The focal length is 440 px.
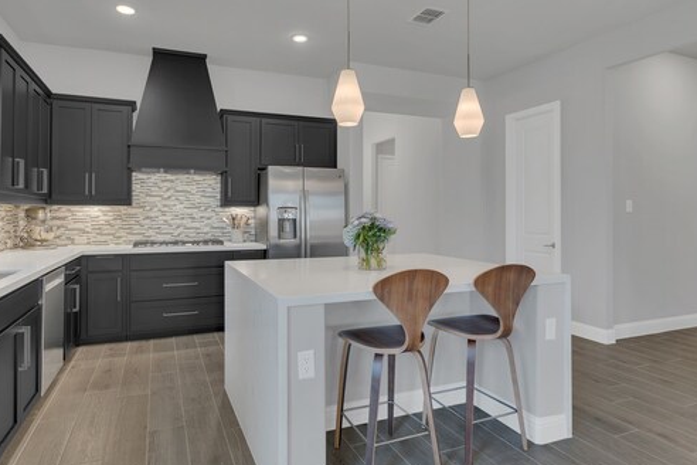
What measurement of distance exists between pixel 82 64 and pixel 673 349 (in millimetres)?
6247

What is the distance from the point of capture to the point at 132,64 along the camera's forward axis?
4.45 meters

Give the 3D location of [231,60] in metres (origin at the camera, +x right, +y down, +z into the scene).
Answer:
(-1.29, -1.89, 4.64)

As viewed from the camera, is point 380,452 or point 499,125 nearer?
point 380,452

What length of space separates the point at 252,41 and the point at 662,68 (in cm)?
412

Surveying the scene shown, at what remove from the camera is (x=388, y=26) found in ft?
12.6

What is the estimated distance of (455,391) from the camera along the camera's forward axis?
295 cm

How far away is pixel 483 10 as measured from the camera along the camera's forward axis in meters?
3.60

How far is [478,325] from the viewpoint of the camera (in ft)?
8.00

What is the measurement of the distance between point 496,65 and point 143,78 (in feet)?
12.8

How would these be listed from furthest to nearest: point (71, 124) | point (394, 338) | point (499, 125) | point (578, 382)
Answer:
point (499, 125) > point (71, 124) > point (578, 382) > point (394, 338)

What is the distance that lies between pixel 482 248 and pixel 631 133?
1973 mm

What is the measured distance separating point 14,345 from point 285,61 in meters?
3.68

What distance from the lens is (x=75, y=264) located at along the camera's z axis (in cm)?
373

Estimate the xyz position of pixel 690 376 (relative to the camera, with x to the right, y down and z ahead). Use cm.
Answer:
(254, 106, 352)

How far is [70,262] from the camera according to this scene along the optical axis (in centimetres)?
354

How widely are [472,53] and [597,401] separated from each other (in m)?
3.34

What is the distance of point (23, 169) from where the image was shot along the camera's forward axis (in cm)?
313

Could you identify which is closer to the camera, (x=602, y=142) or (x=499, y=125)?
(x=602, y=142)

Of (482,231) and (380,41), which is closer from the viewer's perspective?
(380,41)

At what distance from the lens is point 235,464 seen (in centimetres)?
221

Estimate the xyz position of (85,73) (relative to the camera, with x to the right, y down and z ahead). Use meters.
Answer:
(-2.71, -1.64, 4.26)

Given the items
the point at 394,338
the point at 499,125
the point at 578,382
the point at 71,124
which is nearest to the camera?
the point at 394,338
